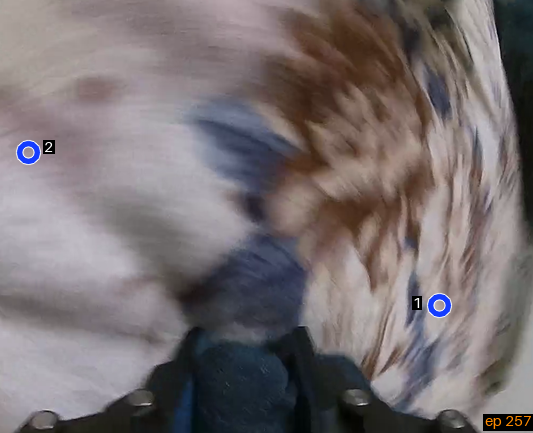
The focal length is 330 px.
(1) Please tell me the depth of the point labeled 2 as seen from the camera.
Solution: Roughly 2.2in from the viewpoint.
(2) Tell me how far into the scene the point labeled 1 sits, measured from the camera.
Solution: Somewhere near 8.7in.
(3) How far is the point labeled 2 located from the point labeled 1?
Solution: Estimated: 10.2in.
